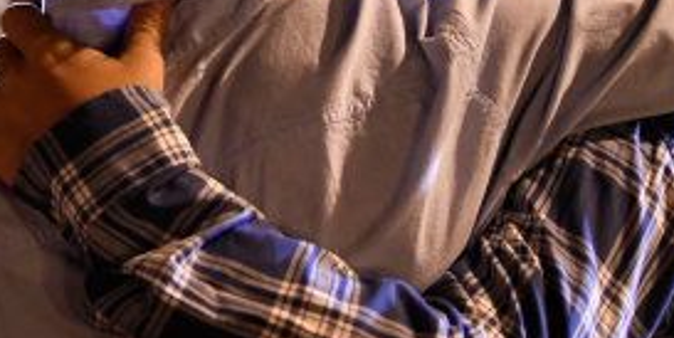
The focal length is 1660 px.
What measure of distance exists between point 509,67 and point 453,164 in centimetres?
10

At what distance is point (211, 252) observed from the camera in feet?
4.40

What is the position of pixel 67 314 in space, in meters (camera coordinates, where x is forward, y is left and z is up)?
(1.42, 0.23, -0.12)

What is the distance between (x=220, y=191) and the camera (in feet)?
4.51

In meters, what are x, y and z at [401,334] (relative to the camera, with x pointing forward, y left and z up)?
(1.34, -0.05, -0.13)

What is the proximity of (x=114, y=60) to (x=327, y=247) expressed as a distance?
0.80 feet

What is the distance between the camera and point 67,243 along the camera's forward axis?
143cm

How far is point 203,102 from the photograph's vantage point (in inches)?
57.4

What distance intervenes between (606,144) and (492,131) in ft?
0.39

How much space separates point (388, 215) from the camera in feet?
4.59

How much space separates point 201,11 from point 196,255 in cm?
25

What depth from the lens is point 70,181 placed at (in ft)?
4.53

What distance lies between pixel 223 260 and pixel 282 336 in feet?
0.25

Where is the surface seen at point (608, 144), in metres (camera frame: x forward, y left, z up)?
(1.48, -0.24, 0.02)

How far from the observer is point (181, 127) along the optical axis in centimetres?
146

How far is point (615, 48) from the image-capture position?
1454 mm

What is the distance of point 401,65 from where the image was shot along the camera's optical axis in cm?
145

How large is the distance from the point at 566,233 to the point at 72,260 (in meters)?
0.42
